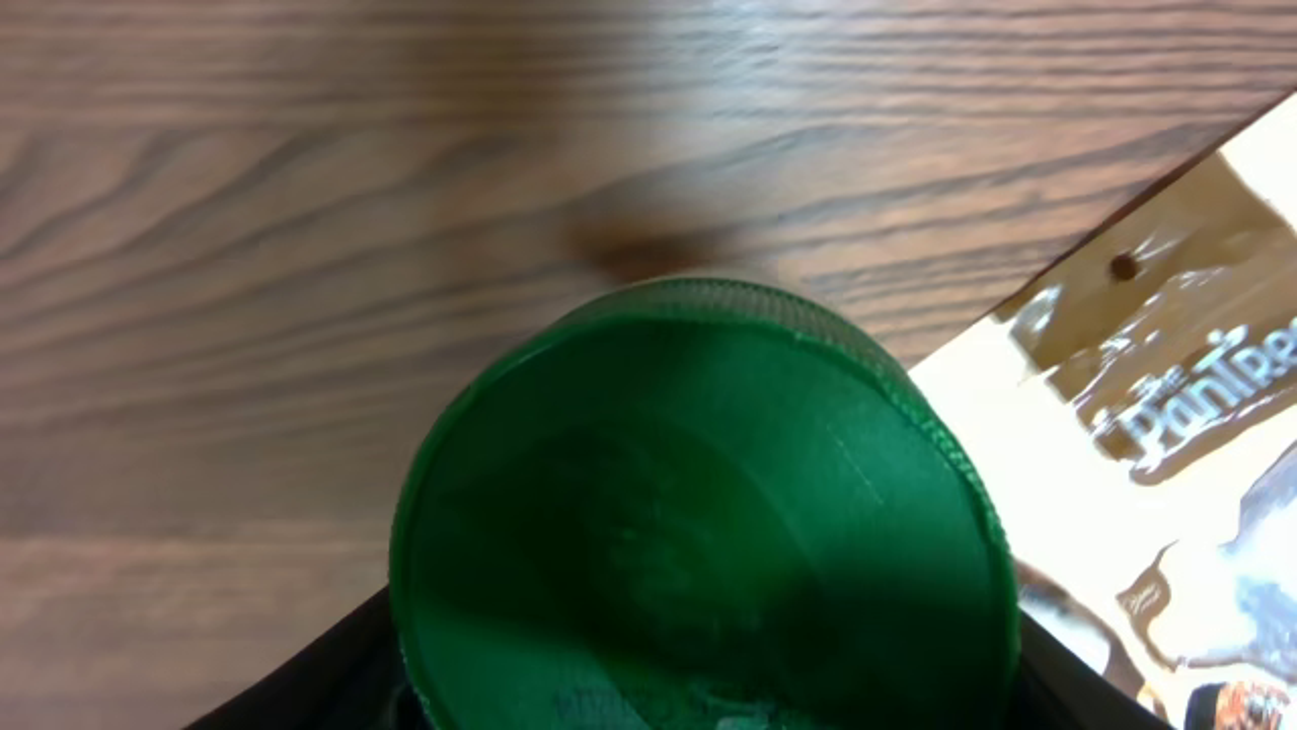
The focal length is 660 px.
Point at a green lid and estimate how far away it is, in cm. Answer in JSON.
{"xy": [700, 554], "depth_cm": 6.8}
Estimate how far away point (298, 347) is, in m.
0.19
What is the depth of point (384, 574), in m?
0.23
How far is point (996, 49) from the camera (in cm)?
16.3
